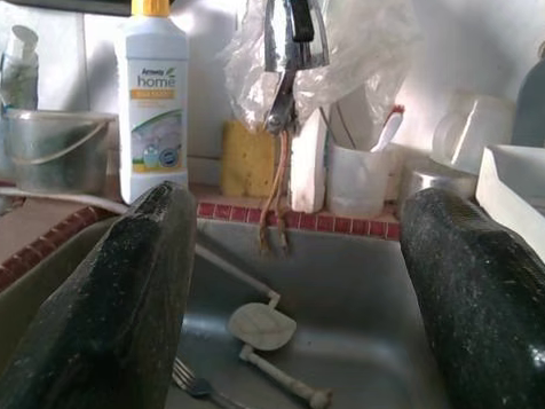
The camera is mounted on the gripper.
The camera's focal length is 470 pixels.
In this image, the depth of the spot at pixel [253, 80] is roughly 482 mm.
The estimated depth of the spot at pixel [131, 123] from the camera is 489 mm.
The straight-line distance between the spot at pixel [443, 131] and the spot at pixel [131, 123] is 344 mm.
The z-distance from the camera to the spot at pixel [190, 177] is 606 mm.
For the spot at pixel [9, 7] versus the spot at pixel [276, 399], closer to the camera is the spot at pixel [276, 399].
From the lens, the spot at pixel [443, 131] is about 512 mm away.
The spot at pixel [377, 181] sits 528 mm from the camera.
